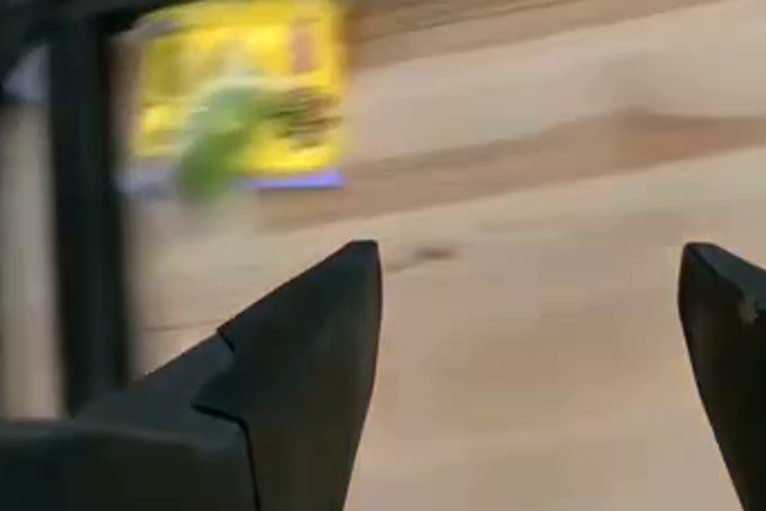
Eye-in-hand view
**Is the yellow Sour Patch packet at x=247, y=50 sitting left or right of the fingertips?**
left

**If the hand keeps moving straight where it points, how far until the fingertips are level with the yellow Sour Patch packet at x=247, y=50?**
17.9 cm

